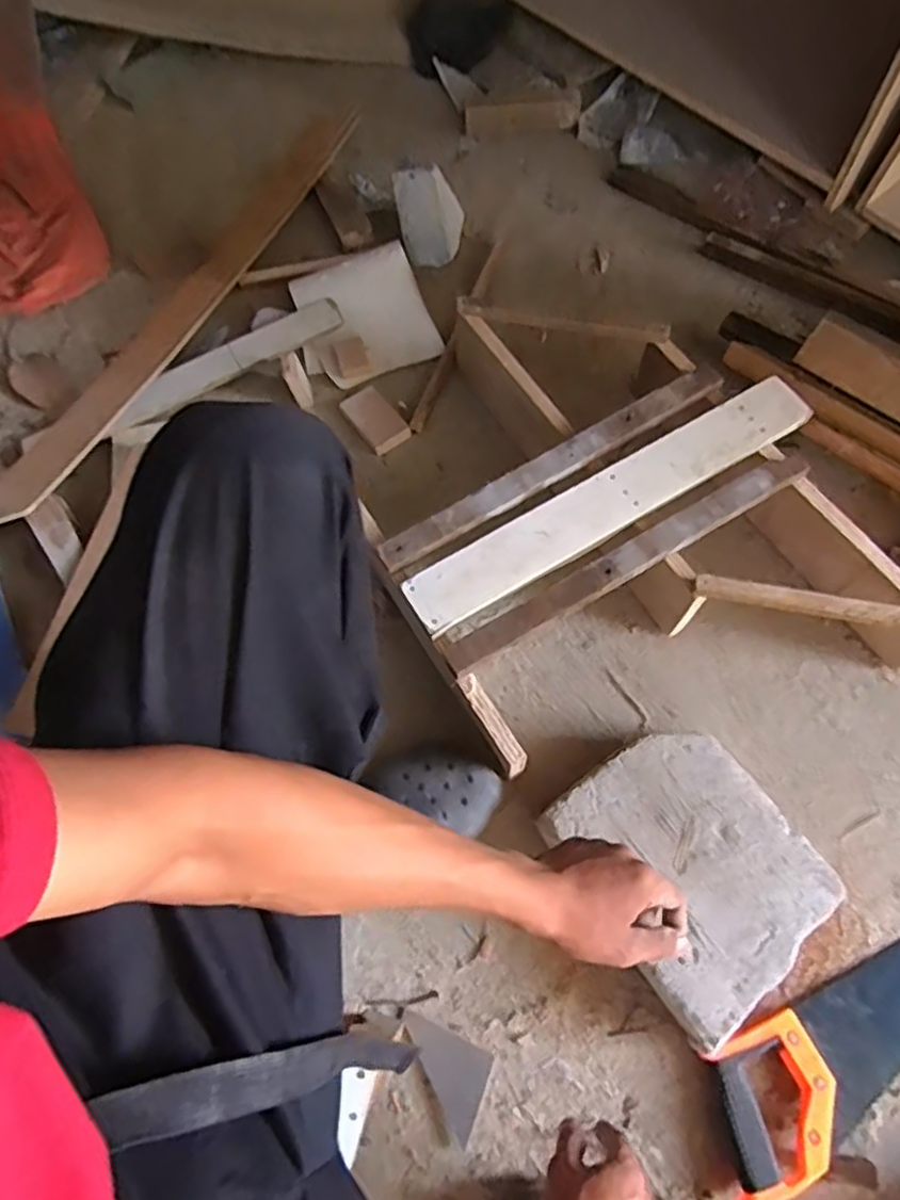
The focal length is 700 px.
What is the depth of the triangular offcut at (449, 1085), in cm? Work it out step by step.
Endpoints: (410, 1010), (464, 1149)
True span ≈ 14.4 cm
Span in the image = √((464 - 410)² + (1149 - 1010)²) = 149 px
Depth = focal length × true span / span in the image = 700 × 14.4 / 149 = 67.7 cm
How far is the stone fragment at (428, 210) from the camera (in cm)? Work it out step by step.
Endpoints: (419, 166), (440, 267)
True span ≈ 15.2 cm
Span in the image = √((440 - 419)² + (267 - 166)²) = 103 px
Depth = focal length × true span / span in the image = 700 × 15.2 / 103 = 103.3 cm
